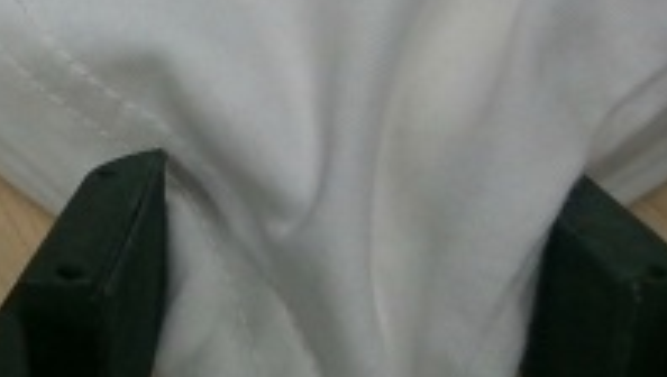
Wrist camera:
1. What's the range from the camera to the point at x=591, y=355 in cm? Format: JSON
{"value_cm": 7.6}
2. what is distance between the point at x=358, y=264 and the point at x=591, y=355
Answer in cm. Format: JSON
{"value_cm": 2.7}
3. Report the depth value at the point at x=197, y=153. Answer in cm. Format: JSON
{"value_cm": 9.5}
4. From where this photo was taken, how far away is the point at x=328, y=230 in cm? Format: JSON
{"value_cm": 8.8}
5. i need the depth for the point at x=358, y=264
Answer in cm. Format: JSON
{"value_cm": 8.8}
